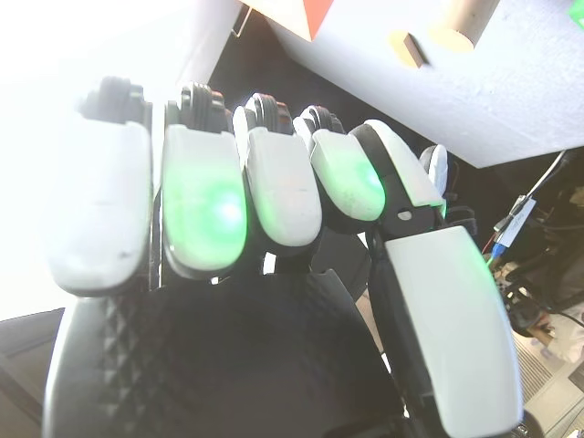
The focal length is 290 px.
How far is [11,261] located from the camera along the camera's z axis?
1.232 ft

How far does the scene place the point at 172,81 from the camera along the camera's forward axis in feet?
1.613
